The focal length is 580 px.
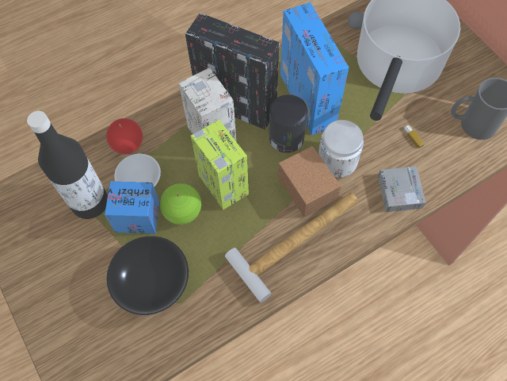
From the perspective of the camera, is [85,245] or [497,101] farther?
[497,101]

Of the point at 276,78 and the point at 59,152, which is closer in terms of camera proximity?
the point at 59,152

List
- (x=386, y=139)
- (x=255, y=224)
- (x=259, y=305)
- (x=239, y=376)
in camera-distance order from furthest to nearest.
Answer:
(x=239, y=376), (x=386, y=139), (x=255, y=224), (x=259, y=305)

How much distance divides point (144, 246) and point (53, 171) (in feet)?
0.74

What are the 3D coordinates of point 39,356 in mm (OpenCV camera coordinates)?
(-382, 295, 1027)

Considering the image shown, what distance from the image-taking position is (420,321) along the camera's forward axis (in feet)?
6.38

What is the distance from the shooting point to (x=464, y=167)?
118.2cm

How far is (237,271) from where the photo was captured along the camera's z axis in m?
1.07

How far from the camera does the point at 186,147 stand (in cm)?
121.0

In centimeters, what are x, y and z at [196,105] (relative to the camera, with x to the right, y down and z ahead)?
(-10.5, -15.6, 106.7)

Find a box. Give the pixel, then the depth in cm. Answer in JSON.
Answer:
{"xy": [401, 189], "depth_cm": 113.2}

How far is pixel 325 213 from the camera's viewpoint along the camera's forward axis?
43.83 inches

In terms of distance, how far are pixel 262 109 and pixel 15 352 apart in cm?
130.7

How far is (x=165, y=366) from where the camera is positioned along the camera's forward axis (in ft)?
3.33

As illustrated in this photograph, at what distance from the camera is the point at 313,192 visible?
43.02 inches

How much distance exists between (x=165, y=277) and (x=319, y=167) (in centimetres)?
36.2

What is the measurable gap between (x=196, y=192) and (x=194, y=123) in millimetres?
144

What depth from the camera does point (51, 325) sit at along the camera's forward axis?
105.1 centimetres
